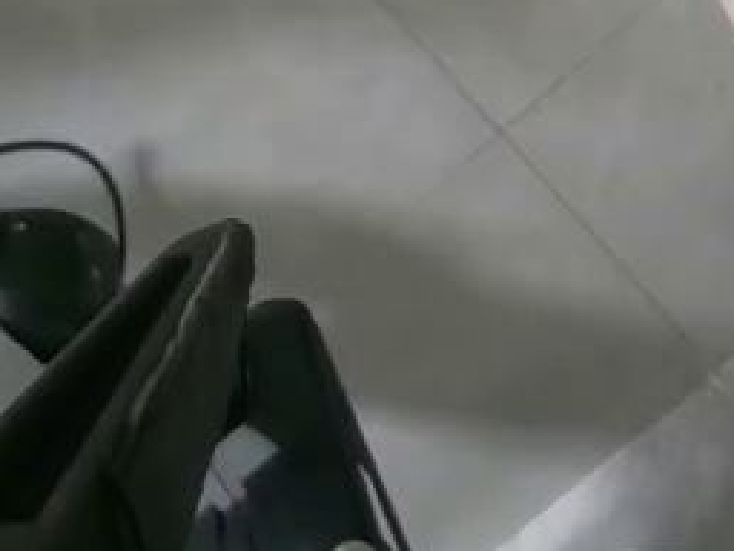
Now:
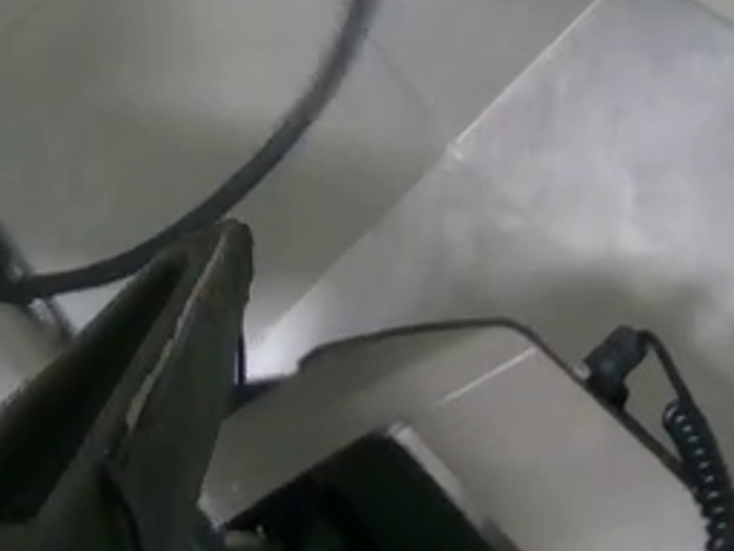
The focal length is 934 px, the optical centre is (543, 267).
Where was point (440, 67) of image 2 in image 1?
[711, 303]
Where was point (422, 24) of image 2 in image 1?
[696, 266]
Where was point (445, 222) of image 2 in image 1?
[700, 450]
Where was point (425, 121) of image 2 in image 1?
[691, 350]
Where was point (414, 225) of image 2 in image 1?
[669, 445]
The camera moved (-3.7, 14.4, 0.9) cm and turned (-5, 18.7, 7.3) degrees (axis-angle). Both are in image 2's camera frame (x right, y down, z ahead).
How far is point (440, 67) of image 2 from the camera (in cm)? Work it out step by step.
In image 1: (711, 303)
Lens distortion: small
Corrected for the turn = (711, 303) rotated by (5, -18.7, -7.3) degrees = (402, 219)
Disparity in y = 219 - 67 = 152 px
Pixels from centre = 219 - 267 = -48 px
Depth = (focal length × move down - pixels from centre × move ahead) / disparity = (934 × 14.4 - (-48) × 0.9) / 152 = (13449.6 - (-43.2)) / 152 = 13492.8 / 152 = 88.8 cm
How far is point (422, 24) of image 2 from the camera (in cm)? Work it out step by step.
In image 1: (696, 266)
Lens distortion: small
Corrected for the turn = (696, 266) rotated by (5, -18.7, -7.3) degrees = (382, 184)
Disparity in y = 184 - 24 = 160 px
Pixels from centre = 184 - 267 = -83 px
Depth = (focal length × move down - pixels from centre × move ahead) / disparity = (934 × 14.4 - (-83) × 0.9) / 160 = (13449.6 - (-74.7)) / 160 = 13524.3 / 160 = 84.5 cm
